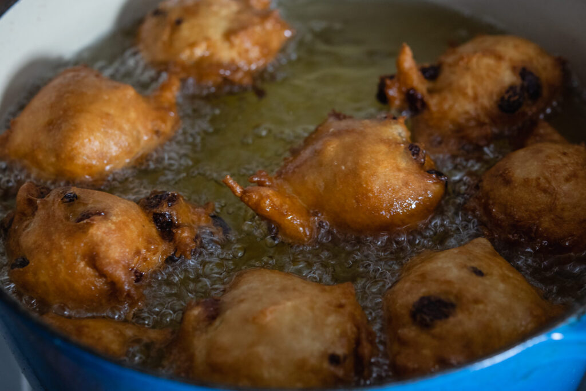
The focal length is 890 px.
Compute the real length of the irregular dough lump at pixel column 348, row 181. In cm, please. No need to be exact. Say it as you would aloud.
eight centimetres

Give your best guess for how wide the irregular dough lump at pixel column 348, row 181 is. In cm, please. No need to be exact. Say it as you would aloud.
five centimetres

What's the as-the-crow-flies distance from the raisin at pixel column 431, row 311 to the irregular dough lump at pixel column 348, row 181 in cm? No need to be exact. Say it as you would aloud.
seven centimetres

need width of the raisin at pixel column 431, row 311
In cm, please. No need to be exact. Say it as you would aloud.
one centimetre

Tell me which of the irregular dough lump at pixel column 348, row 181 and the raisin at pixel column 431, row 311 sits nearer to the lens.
the raisin

